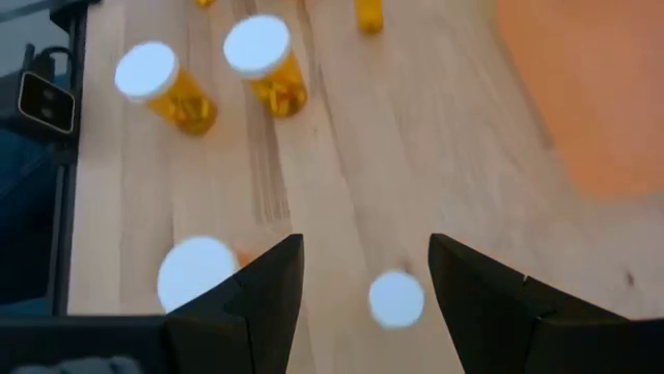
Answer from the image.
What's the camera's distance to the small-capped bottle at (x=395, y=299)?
around 6.6 in
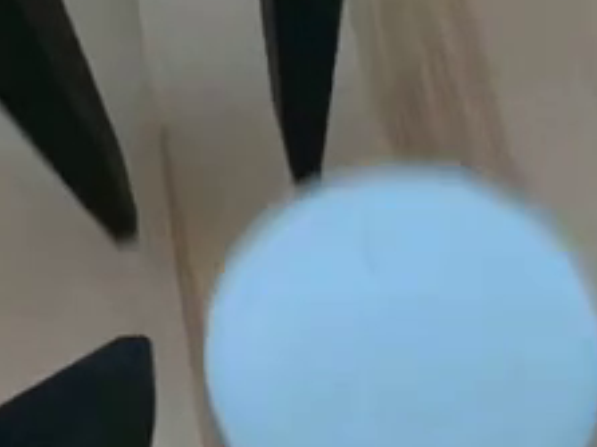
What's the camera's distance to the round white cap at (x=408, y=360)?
around 3.6 in
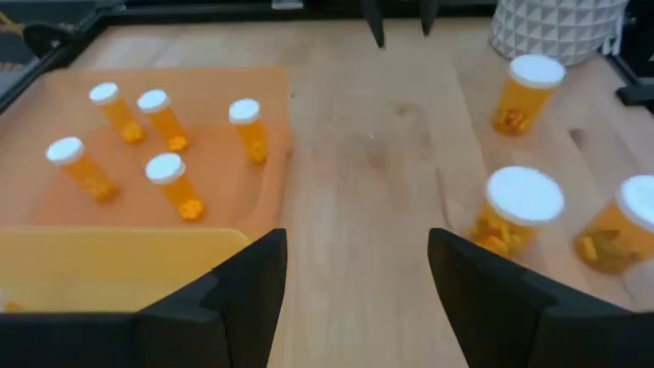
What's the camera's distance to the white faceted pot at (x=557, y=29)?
around 14.3 in
